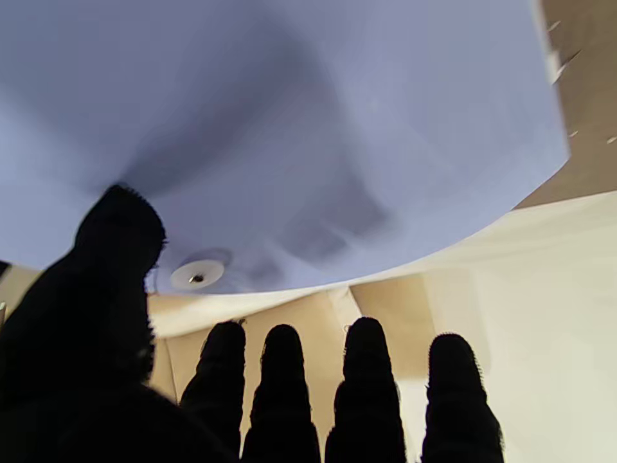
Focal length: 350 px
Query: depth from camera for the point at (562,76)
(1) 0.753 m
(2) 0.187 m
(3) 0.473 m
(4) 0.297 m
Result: 2
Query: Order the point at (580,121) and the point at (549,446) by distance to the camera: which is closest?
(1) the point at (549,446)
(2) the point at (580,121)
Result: 2
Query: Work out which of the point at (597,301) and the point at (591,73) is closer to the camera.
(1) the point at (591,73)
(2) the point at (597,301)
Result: 1
